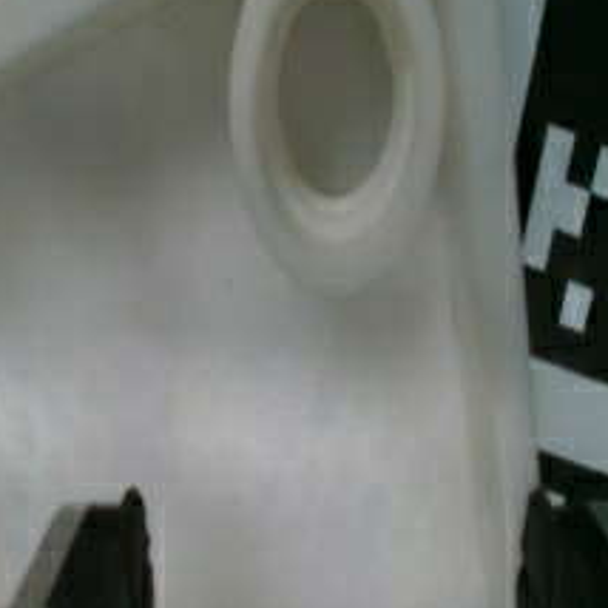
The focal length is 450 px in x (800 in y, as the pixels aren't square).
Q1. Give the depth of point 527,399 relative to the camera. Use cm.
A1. It's roughly 11.1 cm from the lens.

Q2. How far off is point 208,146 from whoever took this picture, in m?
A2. 0.098 m.

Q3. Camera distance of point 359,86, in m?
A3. I'd estimate 0.093 m.

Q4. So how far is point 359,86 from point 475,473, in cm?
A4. About 6.1 cm apart.

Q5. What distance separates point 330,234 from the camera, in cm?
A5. Approximately 8.1 cm.

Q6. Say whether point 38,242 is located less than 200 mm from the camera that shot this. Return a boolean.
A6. true

